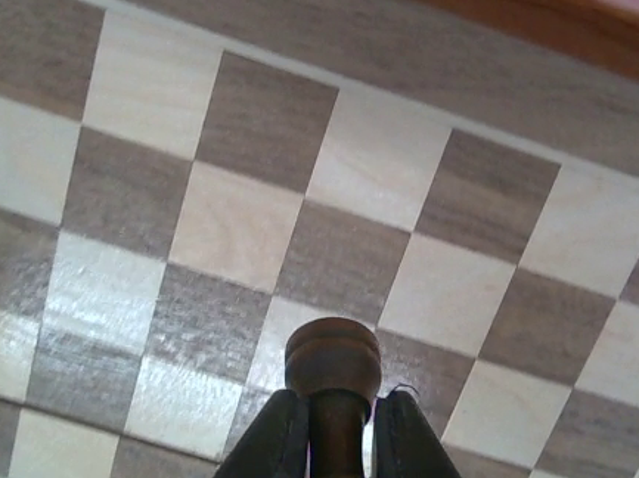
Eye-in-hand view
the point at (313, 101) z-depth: 5.8in.
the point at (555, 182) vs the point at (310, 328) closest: The point at (310, 328).
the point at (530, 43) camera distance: 5.5in.
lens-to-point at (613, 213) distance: 6.0in.
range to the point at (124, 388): 6.9in.
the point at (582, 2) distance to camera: 6.3in.
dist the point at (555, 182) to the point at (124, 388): 5.4in.
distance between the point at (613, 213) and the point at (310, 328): 3.8in.
